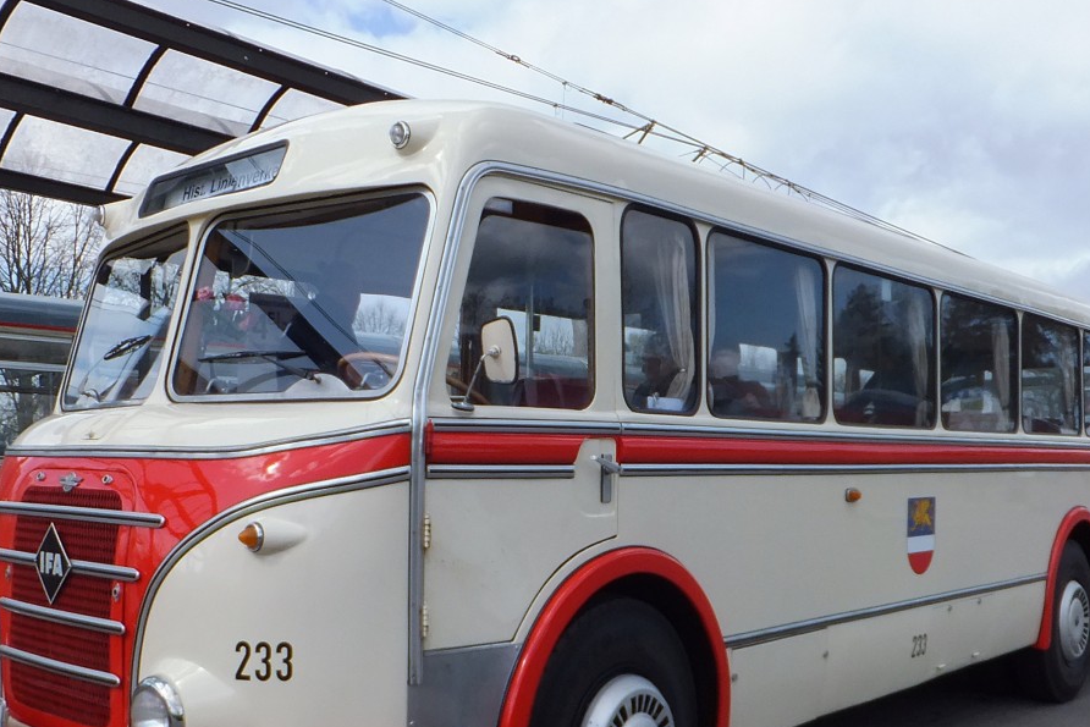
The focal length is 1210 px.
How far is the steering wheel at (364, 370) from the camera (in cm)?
400.0
